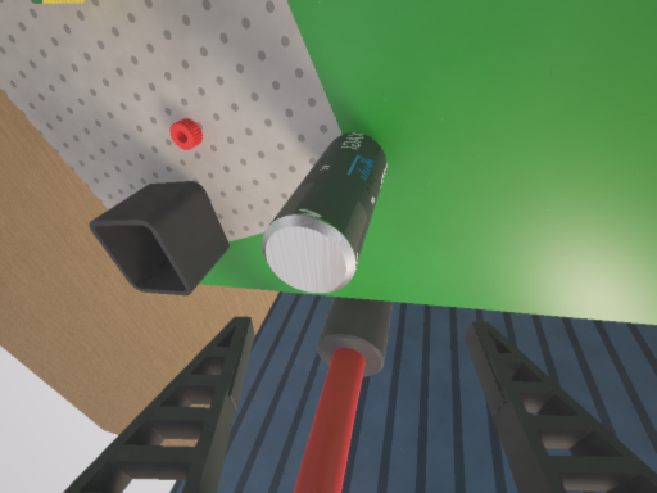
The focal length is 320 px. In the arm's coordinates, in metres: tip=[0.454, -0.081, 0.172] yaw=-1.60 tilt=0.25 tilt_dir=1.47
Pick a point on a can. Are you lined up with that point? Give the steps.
Can: pixel (327, 217)
Spot straight below the gripper: (405, 138)
Error right in the picture ≈ -0.028 m
Error up in the picture ≈ 0.000 m
Picture right, in the arm's axes = (cos(yaw), sin(yaw)) = (cos(-1.60), sin(-1.60)) = (-0.029, -1.000)
Picture up, in the arm's axes = (-sin(yaw), cos(yaw)) = (1.000, -0.029)
Move = error right · picture right + error up · picture up = -0.028 · (-0.029, -1.000) + 0.000 · (1.000, -0.029) = (0.001, 0.028) m
Goal = tip + move = (0.454, -0.081) + (0.001, 0.028) = (0.455, -0.053) m
Distance to move = √(0.001² + 0.028²) = 0.028 m
Lined up (within 0.02 m)? 0.028 ≥ 0.02, so no
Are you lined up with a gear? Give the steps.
Gear: pixel (189, 130)
Spot straight below the gripper: (405, 138)
Error right in the picture ≈ -0.185 m
Error up in the picture ≈ -0.007 m (measured parallel to the ground, though from here the point appears above the landing spot)
Picture right, in the arm's axes = (cos(yaw), sin(yaw)) = (cos(-1.60), sin(-1.60)) = (-0.029, -1.000)
Picture up, in the arm's axes = (-sin(yaw), cos(yaw)) = (1.000, -0.029)
Move = error right · picture right + error up · picture up = -0.185 · (-0.029, -1.000) + (-0.007) · (1.000, -0.029) = (-0.002, 0.185) m
Goal = tip + move = (0.454, -0.081) + (-0.002, 0.185) = (0.452, 0.104) m
Distance to move = √((-0.002)² + 0.185²) = 0.185 m
Lined up (within 0.02 m)? 0.185 ≥ 0.02, so no
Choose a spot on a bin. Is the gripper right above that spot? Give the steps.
Bin: pixel (175, 229)
Spot straight below the gripper: (405, 138)
Error right in the picture ≈ -0.195 m
Error up in the picture ≈ -0.086 m
Picture right, in the arm's axes = (cos(yaw), sin(yaw)) = (cos(-1.60), sin(-1.60)) = (-0.029, -1.000)
Picture up, in the arm's axes = (-sin(yaw), cos(yaw)) = (1.000, -0.029)
Move = error right · picture right + error up · picture up = -0.195 · (-0.029, -1.000) + (-0.086) · (1.000, -0.029) = (-0.080, 0.197) m
Goal = tip + move = (0.454, -0.081) + (-0.080, 0.197) = (0.374, 0.116) m
Distance to move = √((-0.080)² + 0.197²) = 0.213 m
Lined up (within 0.02 m)? 0.213 ≥ 0.02, so no
